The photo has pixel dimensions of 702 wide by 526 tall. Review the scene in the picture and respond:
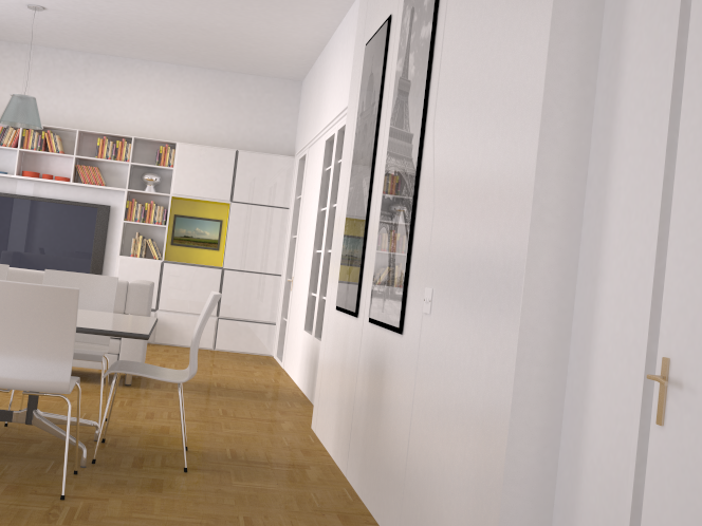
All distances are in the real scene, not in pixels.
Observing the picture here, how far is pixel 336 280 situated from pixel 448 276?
273 centimetres

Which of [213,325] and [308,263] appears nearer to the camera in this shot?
[308,263]

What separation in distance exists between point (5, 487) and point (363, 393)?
187cm

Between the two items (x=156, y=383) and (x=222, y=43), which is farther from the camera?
(x=222, y=43)

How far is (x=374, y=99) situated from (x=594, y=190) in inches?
115

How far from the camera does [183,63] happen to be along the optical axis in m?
11.6

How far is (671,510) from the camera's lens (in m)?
2.19

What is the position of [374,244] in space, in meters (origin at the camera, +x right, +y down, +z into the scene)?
(0.13, -0.10, 5.19)

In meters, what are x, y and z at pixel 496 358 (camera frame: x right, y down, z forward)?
(0.46, 0.30, 3.03)

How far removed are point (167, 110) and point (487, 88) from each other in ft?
28.8

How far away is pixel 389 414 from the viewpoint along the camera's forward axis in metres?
4.39

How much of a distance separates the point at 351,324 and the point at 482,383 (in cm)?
252

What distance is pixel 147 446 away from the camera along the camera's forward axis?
213 inches

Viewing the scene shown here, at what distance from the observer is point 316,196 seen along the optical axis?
30.2 feet

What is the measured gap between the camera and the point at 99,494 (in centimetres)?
423

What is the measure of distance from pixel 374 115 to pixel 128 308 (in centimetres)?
303

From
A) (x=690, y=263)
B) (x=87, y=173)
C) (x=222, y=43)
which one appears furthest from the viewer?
(x=87, y=173)

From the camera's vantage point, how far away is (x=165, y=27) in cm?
980

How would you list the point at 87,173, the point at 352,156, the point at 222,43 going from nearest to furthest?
the point at 352,156, the point at 222,43, the point at 87,173

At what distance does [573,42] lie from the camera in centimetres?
288

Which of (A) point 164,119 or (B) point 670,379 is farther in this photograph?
(A) point 164,119

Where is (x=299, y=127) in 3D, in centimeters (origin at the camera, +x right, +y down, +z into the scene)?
(-64, -170, 1164)

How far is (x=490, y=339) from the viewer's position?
3106 millimetres
